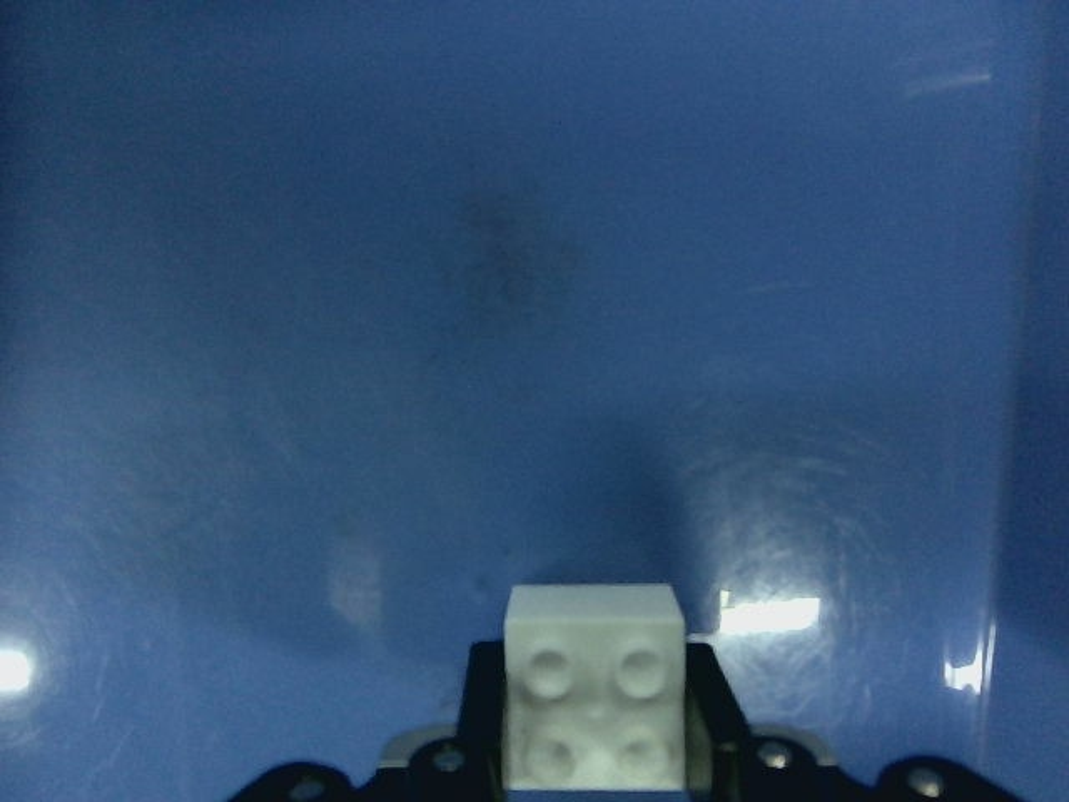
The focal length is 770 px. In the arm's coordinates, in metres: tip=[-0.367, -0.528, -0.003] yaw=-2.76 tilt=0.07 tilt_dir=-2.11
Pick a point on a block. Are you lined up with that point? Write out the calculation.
Block: at (595, 669)
Spot straight below the gripper: (598, 682)
Gap right in the picture ≈ -0.003 m
Gap up in the picture ≈ 0.012 m
Picture right, in the arm's axes = (cos(yaw), sin(yaw)) = (cos(-2.76), sin(-2.76)) = (-0.928, -0.372)
Picture up, in the arm's axes = (-sin(yaw), cos(yaw)) = (0.372, -0.928)
Move = gap right × picture right + gap up × picture up = -0.003 × (-0.928, -0.372) + 0.012 × (0.372, -0.928) = (0.007, -0.010) m
Goal = tip + move = (-0.367, -0.528) + (0.007, -0.010) = (-0.360, -0.538) m
Length of the move = √(0.007² + (-0.010)²) = 0.012 m
Lined up (within 0.02 m)? 0.012 < 0.02, so yes
